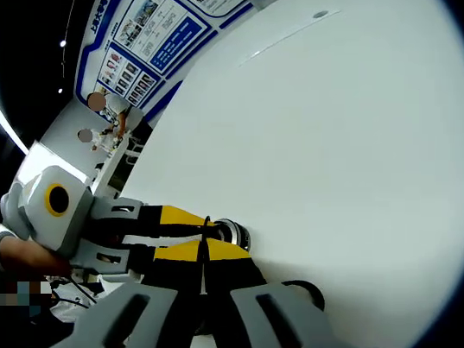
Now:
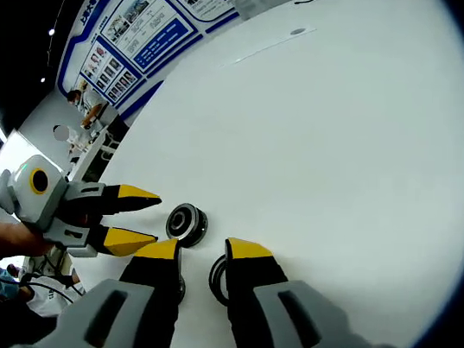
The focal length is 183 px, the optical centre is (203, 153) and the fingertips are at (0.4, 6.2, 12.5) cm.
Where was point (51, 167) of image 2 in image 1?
[72, 179]
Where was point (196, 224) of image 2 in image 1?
[238, 241]
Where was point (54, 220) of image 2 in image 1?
[81, 242]
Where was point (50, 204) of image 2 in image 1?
[73, 225]
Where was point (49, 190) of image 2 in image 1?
[71, 210]
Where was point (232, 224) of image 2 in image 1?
[270, 236]
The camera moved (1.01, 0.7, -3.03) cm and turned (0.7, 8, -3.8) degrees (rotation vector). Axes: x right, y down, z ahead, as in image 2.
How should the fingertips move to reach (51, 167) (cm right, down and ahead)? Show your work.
Same point in image 1: (72, 179)
Lens distortion: too large to triangulate
Estimated depth ≈ 16.0 cm
Right of the camera ≈ -17.8 cm
Down from the camera ≈ 1.5 cm
From the fingertips = (right, down, depth) - fingertips = (-17.8, 1.5, 16.0) - (0.4, 6.2, 12.5) = (-18.2, -4.7, 3.5) cm
Would closing now pinch that exact spot? no
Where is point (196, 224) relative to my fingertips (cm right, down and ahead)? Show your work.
Same point in image 1: (238, 241)
Lens distortion: too large to triangulate
Estimated depth ≈ 16.0 cm
Right of the camera ≈ -0.6 cm
Down from the camera ≈ 6.5 cm
From the fingertips = (right, down, depth) - fingertips = (-0.6, 6.5, 16.0) - (0.4, 6.2, 12.5) = (-1.0, 0.3, 3.5) cm
Would closing now pinch that exact spot? no
